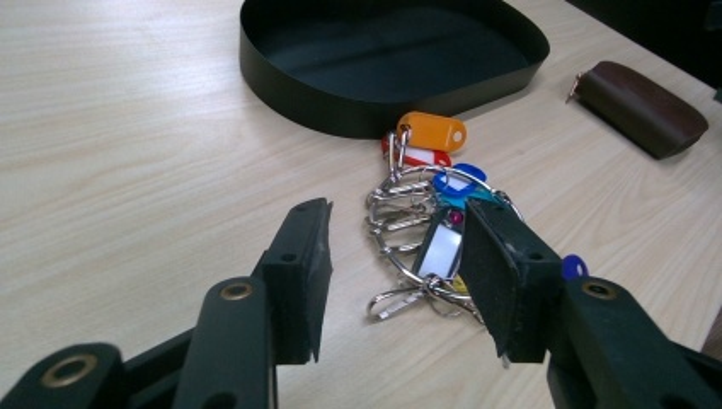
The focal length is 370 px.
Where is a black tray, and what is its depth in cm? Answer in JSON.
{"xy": [351, 62], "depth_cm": 29.1}
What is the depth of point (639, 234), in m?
0.25
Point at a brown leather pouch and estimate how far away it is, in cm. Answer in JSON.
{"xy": [658, 121], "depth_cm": 30.6}
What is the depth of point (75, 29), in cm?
23.8
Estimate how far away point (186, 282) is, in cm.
15.6
